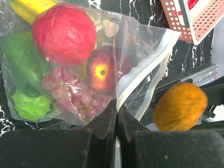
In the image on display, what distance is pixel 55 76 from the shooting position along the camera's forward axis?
7.98 inches

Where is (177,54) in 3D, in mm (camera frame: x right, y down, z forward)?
(222, -100, 505)

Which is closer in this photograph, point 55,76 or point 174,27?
point 55,76

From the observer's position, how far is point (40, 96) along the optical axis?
0.796 feet

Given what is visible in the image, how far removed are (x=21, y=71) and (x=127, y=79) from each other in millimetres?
184

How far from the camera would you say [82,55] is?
0.19 metres

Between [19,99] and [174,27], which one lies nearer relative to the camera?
[19,99]

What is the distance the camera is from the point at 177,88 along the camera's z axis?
0.15 metres

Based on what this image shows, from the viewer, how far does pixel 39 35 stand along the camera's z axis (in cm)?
18.3

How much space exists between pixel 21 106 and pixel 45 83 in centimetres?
7.6

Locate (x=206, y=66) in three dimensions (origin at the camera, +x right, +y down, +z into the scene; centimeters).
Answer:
(41.2, -7.7, 63.9)

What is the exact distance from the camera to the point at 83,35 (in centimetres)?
18.6

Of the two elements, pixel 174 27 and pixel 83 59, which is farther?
pixel 174 27

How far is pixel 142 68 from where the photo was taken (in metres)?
0.12

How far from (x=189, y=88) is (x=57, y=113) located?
211 mm

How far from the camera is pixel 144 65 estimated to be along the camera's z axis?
12.5 cm

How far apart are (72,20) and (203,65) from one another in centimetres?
61.2
